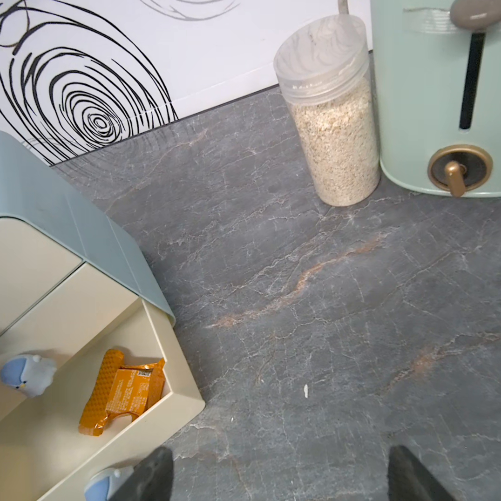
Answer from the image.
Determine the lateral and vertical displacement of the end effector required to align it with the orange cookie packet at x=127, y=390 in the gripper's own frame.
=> Left 131 millimeters / down 109 millimeters.
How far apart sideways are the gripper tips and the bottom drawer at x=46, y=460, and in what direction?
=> Left 215 millimeters.
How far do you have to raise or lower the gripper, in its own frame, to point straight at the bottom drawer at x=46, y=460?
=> Down 178 millimeters.
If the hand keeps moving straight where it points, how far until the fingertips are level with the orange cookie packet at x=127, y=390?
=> 133 millimeters.
